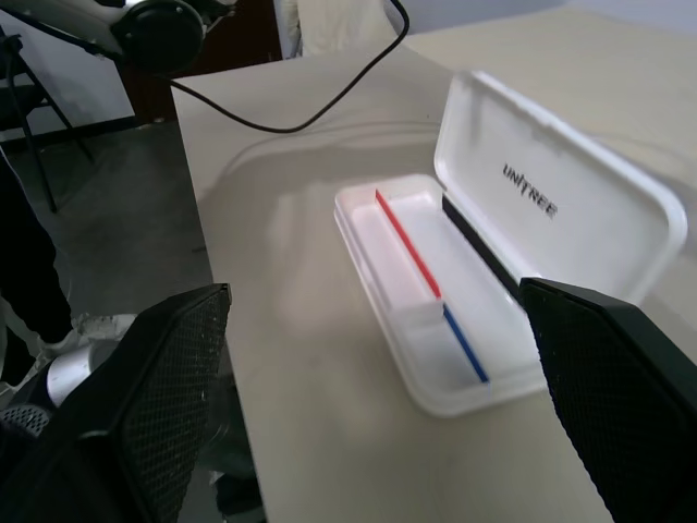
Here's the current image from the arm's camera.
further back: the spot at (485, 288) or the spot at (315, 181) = The spot at (315, 181).
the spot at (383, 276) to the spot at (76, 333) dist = 111.1 cm.
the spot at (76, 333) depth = 112.1 cm.
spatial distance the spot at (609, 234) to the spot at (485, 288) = 8.6 cm.
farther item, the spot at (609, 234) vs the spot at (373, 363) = The spot at (373, 363).
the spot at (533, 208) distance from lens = 26.5 cm.
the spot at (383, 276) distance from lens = 30.3 cm.
